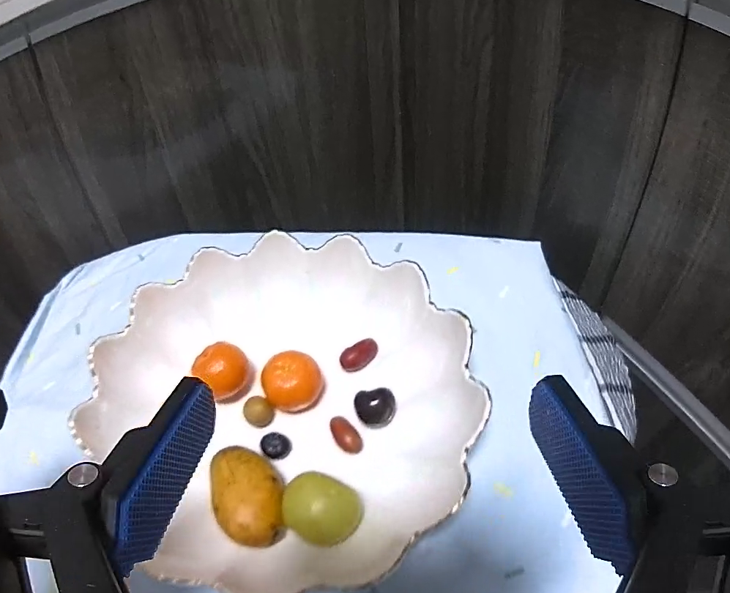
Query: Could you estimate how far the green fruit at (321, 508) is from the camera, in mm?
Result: 241 mm
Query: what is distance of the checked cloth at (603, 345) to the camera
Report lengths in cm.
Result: 35.1 cm
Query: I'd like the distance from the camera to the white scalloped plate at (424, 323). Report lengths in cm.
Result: 32.9 cm
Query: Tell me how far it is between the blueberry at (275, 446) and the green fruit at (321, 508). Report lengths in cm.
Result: 7.3 cm
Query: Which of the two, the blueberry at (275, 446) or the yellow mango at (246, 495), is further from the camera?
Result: the blueberry
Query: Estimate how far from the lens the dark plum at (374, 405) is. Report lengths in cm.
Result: 31.0 cm
